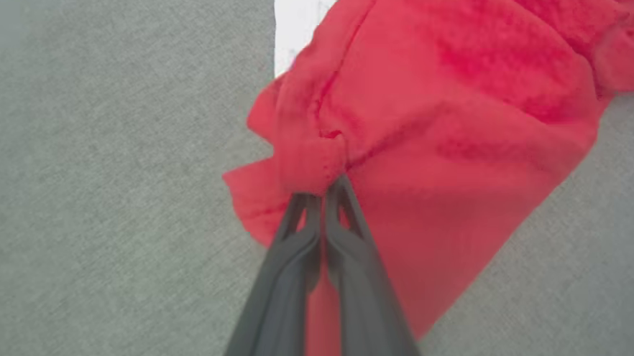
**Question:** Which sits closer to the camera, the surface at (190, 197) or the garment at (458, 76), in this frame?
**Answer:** the garment at (458, 76)

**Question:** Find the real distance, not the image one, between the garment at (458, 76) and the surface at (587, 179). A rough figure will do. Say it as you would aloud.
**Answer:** ten centimetres

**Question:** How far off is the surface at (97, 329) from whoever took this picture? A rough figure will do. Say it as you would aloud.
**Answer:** eighteen centimetres

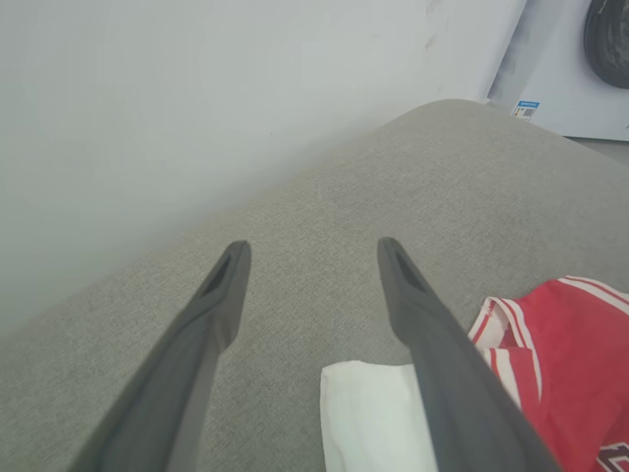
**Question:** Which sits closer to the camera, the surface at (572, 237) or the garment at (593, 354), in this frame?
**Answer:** the garment at (593, 354)

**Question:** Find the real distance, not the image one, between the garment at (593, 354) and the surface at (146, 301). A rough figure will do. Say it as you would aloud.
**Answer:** thirty-four centimetres

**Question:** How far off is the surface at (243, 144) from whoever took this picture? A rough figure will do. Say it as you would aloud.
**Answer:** forty-nine centimetres

